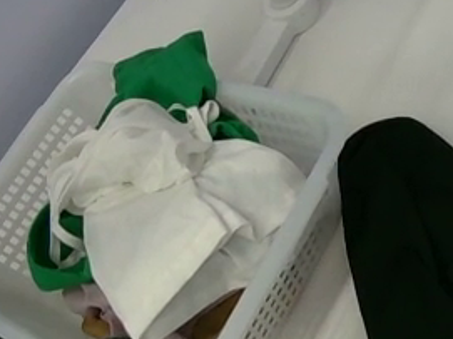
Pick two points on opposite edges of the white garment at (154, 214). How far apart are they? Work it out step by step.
Actual span ≈ 14.4 cm
Opposite edges: (92, 274), (233, 141)
Span in the image = sqrt((233 - 92)^2 + (274 - 141)^2) = 194 px
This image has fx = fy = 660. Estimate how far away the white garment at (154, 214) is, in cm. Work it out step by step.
Depth = focal length * actual span / span in the image = 660 * 14.4 / 194 = 49.0 cm
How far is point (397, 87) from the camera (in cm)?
60.9
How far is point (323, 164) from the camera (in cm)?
46.6
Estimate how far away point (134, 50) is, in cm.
81.2
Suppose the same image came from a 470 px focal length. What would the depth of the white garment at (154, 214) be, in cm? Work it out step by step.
Depth = focal length * actual span / span in the image = 470 * 14.4 / 194 = 34.9 cm
